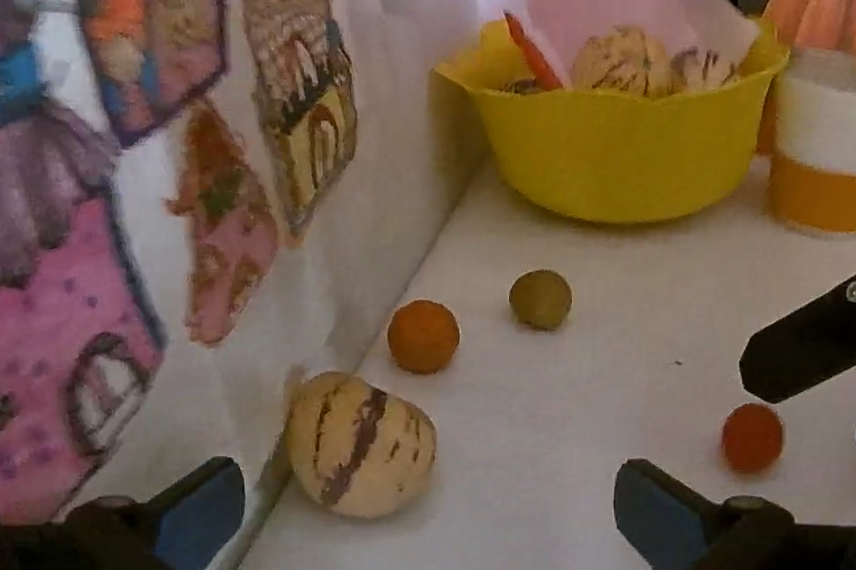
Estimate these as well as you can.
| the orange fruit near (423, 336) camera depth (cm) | 26.7 |
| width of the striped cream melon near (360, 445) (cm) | 4.8 |
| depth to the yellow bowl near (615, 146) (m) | 0.314 |
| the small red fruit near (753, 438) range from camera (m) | 0.200 |
